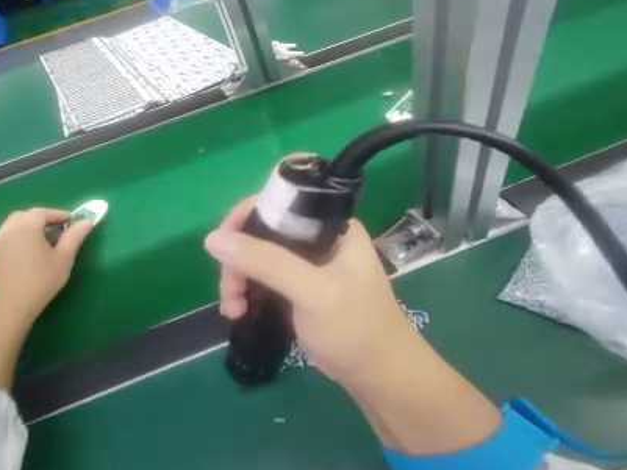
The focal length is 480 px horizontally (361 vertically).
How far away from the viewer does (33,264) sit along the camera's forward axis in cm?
39.0

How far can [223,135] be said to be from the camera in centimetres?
56.7

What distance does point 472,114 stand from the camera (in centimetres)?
25.2

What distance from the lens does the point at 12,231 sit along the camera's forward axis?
40.3 cm

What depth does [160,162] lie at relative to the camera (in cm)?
54.5

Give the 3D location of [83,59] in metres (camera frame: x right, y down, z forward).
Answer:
(-0.381, -0.378, 0.697)

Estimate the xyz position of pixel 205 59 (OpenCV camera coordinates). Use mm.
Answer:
(-152, -336, 648)

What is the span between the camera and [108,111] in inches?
23.17

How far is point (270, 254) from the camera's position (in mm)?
216

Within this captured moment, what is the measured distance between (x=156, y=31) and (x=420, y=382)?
0.791 metres

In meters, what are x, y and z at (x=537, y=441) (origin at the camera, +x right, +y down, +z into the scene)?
(0.085, 0.104, 0.256)

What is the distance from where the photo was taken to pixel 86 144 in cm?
57.0

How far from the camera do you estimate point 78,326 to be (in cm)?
45.1
